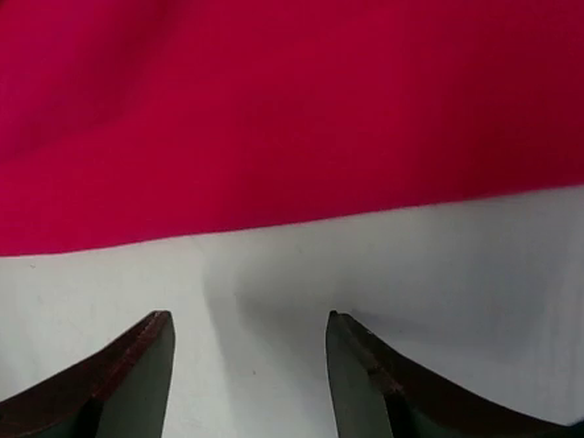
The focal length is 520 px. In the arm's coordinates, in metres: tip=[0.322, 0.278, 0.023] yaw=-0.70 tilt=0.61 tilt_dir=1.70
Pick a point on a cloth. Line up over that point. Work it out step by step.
Cloth: pixel (65, 94)
Going straight down, the gripper lands at: (273, 296)
Offset right in the image ~ -0.070 m
Offset up in the image ~ 0.059 m
Image right, in the arm's axes = (cos(yaw), sin(yaw)) = (cos(-0.70), sin(-0.70)) = (0.765, -0.644)
Image up, in the arm's axes = (-sin(yaw), cos(yaw)) = (0.644, 0.765)
Move = offset right * image right + offset up * image up = -0.070 * (0.765, -0.644) + 0.059 * (0.644, 0.765) = (-0.016, 0.090) m
New position = tip + move = (0.322, 0.278) + (-0.016, 0.090) = (0.306, 0.368) m
Distance to move = sqrt((-0.016)**2 + 0.090**2) = 0.091 m
Lined up to begin with (within 0.02 m)? 0.091 >= 0.02, so no
